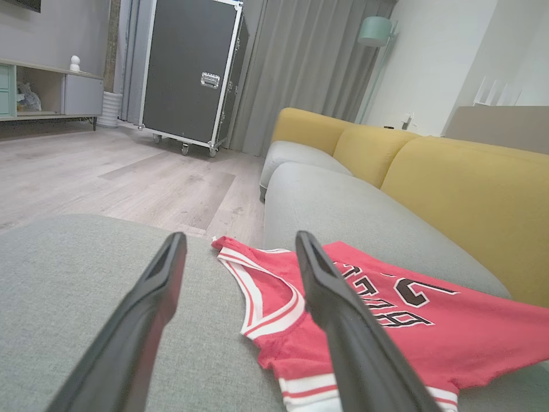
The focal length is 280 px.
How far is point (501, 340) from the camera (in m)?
0.269
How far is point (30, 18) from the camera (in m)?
1.986
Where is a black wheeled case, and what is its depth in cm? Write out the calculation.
Location: (193, 74)
Edges: (146, 66), (229, 79)
Size in pixels = √((229 - 146)² + (79 - 66)²) = 84 px
True size ≈ 71.1 cm
Distance from the camera = focal length × true size / size in pixels = 280 × 71.1 / 84 = 237.0 cm
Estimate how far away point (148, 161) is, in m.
2.115
